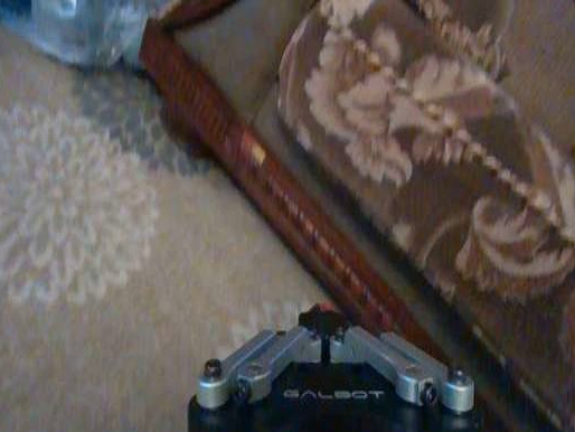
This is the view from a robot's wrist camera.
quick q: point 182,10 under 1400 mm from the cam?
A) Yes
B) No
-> A
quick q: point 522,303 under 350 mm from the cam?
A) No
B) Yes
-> A
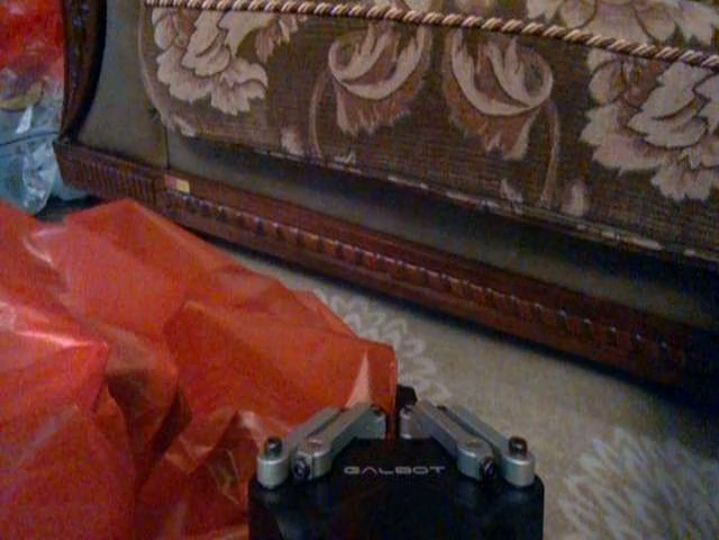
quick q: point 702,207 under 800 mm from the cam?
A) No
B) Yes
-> B
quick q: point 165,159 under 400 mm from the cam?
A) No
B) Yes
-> A
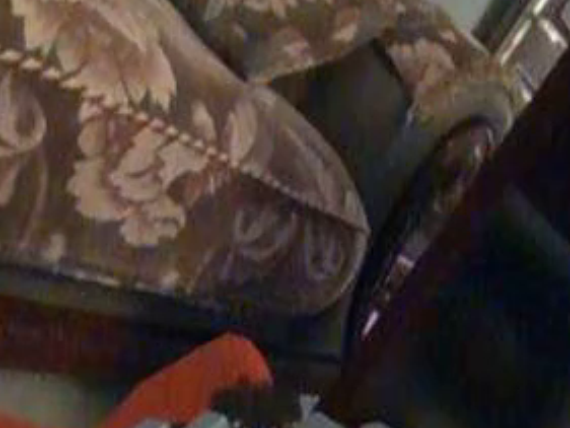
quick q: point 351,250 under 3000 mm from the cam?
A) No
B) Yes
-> B
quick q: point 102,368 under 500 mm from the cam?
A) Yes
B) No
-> B
